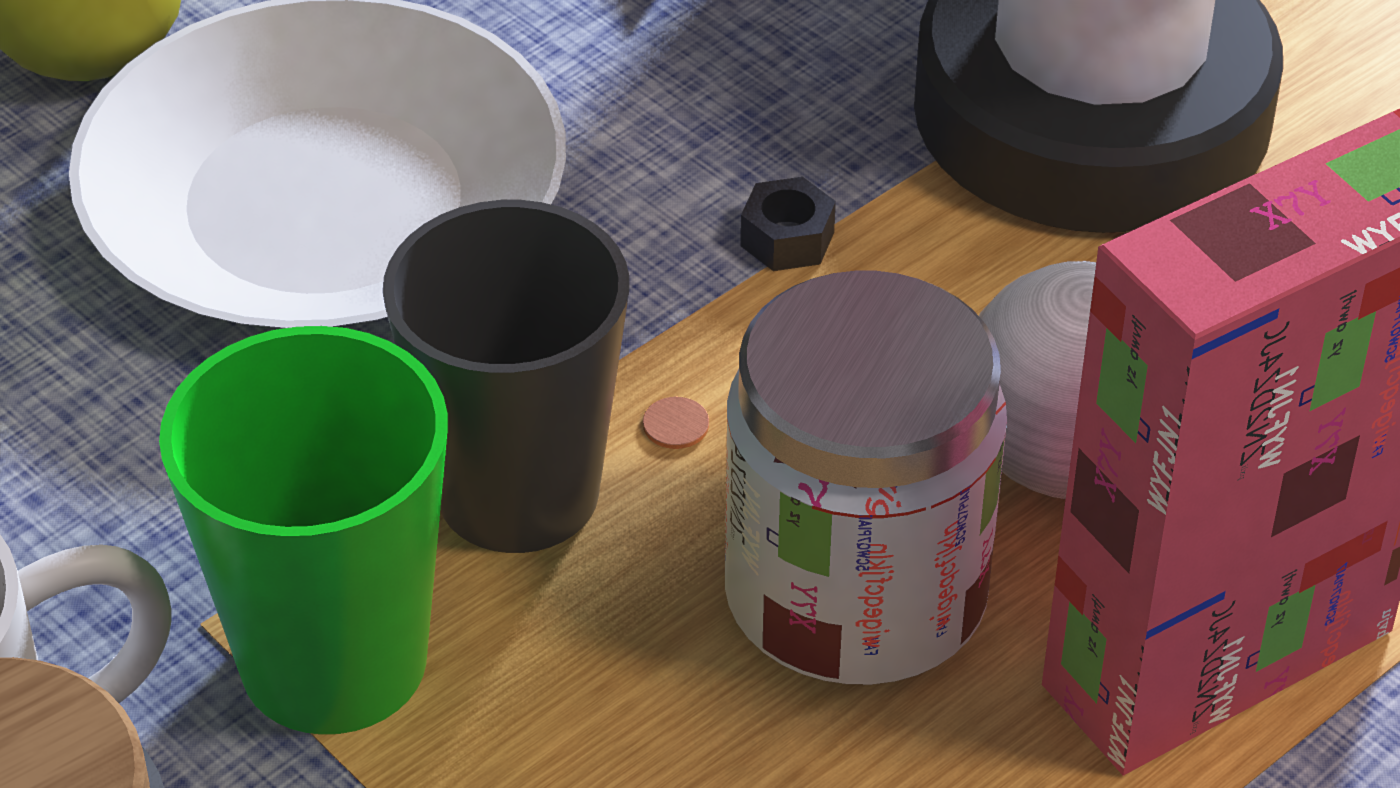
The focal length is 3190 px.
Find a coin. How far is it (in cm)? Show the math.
Position in the image: (676, 422)
Edges: (643, 423), (708, 423)
Apparent size = 708 - 643 = 65 px
True size ~ 1.9 cm
Distance = focal length * true size / apparent size = 3190 * 1.9 / 65 = 93.2 cm
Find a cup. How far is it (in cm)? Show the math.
Position in the image: (514, 314)
Edges: (483, 202), (573, 534)
Apparent size = sqrt((573 - 483)**2 + (534 - 202)**2) = 344 px
True size ~ 9.7 cm
Distance = focal length * true size / apparent size = 3190 * 9.7 / 344 = 90.0 cm
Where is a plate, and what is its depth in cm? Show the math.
Position in the image: (305, 153)
Edges: (70, 164), (564, 164)
Apparent size = 564 - 70 = 494 px
True size ~ 15.0 cm
Distance = focal length * true size / apparent size = 3190 * 15.0 / 494 = 96.9 cm
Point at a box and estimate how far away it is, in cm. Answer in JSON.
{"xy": [1234, 451], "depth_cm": 76.2}
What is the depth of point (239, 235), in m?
0.975
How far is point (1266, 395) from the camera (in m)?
0.753
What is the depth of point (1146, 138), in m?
0.960
